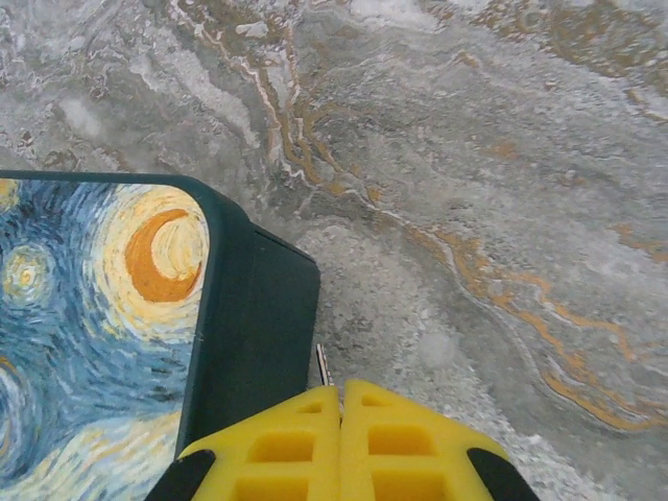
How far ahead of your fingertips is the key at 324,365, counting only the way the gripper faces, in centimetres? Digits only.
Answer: 4.4
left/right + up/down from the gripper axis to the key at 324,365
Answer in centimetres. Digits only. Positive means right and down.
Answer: -0.5, 2.8
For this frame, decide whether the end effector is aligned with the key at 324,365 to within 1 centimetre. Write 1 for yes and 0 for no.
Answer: 0
